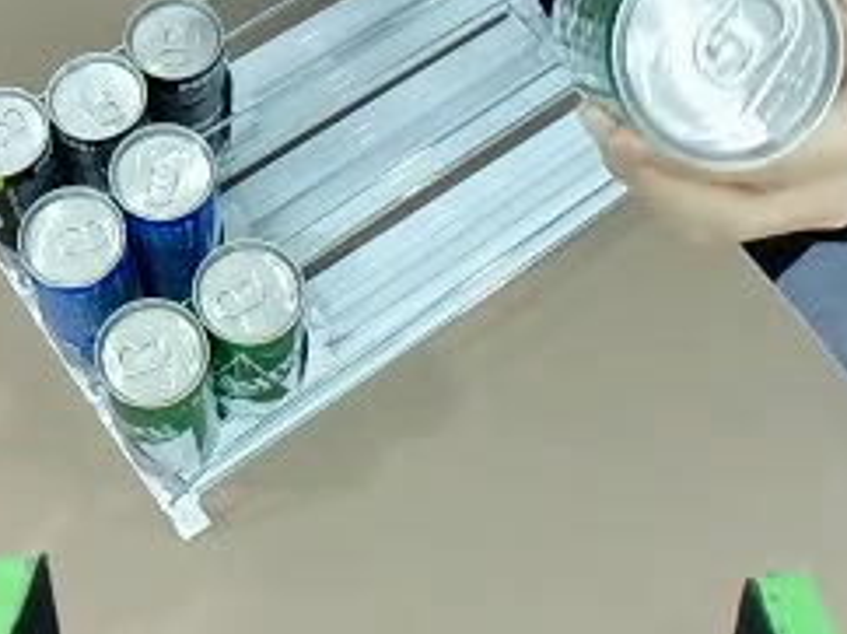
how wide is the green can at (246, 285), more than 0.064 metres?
no
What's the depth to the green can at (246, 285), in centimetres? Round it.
Roughly 58 centimetres from the viewpoint.
